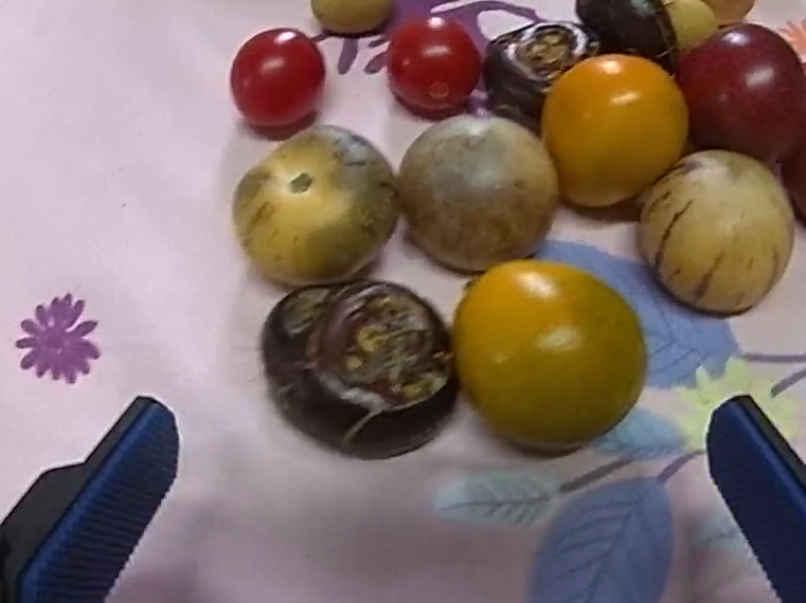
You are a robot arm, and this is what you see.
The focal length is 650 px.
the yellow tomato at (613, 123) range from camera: 155 mm
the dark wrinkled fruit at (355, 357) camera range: 130 mm
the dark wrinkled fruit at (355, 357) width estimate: 38 mm
